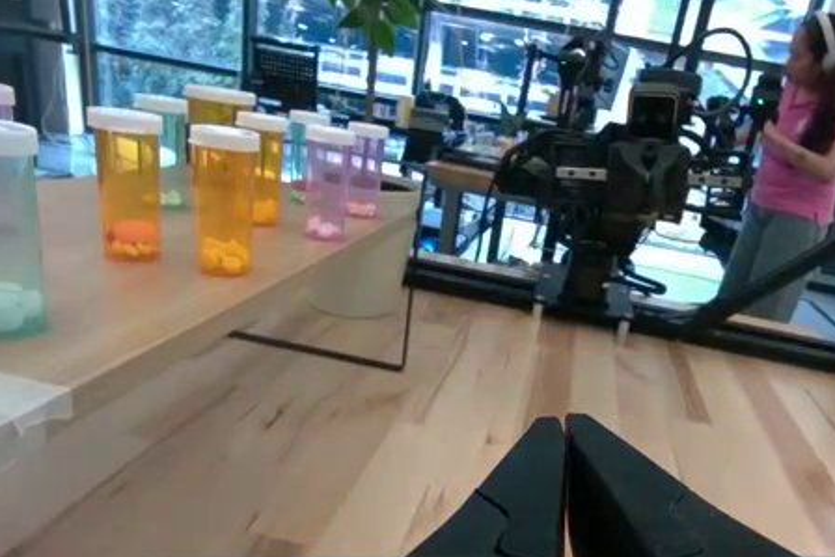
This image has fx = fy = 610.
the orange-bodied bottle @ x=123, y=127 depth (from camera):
24.4cm
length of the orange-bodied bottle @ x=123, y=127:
6.3cm
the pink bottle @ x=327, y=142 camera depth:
32.9cm
